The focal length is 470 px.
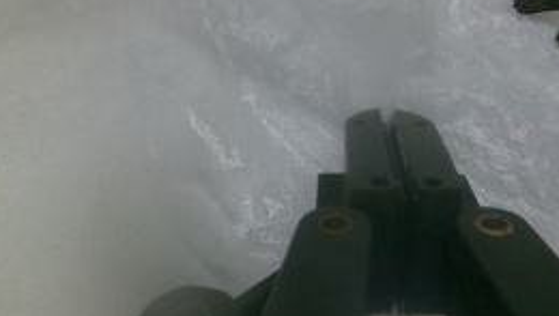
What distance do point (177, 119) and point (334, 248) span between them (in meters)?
0.056

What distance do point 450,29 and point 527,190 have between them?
0.041 m

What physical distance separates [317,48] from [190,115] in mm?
34

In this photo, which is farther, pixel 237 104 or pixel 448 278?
pixel 237 104

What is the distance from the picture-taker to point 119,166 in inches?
4.11

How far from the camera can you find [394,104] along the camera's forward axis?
10.2 cm

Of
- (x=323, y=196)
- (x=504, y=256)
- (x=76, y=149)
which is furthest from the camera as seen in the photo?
(x=76, y=149)

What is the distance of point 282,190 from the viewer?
98 mm

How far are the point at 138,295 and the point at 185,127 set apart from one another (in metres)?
0.035

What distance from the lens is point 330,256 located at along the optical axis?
0.208 feet

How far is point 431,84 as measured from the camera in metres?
0.100

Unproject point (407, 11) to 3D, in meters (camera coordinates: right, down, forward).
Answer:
(0.031, -0.036, 0.110)

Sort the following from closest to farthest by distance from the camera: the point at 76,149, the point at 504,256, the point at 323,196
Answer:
1. the point at 504,256
2. the point at 323,196
3. the point at 76,149

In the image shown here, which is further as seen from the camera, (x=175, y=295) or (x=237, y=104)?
(x=237, y=104)

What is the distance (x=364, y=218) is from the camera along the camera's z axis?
7.0 cm

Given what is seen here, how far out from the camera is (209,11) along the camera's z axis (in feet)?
0.409

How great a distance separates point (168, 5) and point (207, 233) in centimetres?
6.5

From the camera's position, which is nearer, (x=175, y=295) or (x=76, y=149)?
(x=175, y=295)

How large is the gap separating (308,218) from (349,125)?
0.102 ft

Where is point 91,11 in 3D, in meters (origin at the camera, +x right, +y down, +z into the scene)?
(-0.050, -0.039, 0.129)

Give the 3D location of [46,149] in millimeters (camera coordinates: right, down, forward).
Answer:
(-56, -2, 121)

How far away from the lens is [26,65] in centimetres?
14.0

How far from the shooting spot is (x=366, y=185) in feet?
0.251
